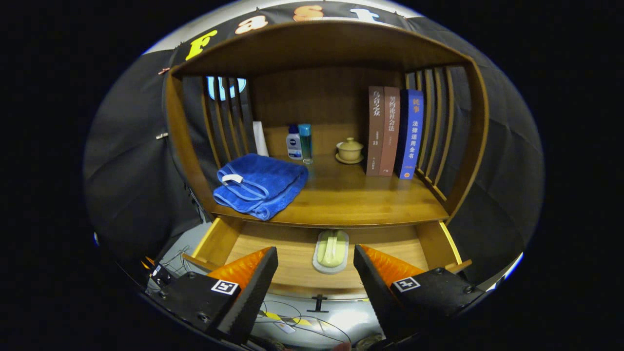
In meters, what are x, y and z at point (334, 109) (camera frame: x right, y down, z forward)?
(0.061, -0.269, 0.465)

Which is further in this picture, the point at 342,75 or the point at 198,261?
the point at 342,75

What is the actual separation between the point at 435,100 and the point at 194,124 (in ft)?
4.129

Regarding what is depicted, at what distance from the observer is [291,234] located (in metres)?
0.387

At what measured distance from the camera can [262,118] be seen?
1.644 feet

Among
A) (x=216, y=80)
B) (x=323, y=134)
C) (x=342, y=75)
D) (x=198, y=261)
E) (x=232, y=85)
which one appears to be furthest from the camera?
(x=323, y=134)

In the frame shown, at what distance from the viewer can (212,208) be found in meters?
0.308

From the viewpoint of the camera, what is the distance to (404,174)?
1.241 ft

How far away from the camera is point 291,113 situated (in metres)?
0.487

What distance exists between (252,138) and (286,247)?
1.283 ft

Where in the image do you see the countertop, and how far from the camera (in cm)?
(351, 195), 34.7 cm

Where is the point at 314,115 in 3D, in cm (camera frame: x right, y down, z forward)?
(-0.3, -25.1, 48.3)

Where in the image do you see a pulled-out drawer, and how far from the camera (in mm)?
[214, 241], 278 mm

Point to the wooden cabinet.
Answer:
[470,161]

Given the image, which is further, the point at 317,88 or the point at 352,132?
the point at 352,132

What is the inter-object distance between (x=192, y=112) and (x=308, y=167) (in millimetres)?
974

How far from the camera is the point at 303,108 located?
473mm

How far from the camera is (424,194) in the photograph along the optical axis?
1.037 feet

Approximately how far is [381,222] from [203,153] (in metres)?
1.188

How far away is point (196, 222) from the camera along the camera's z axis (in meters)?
1.040
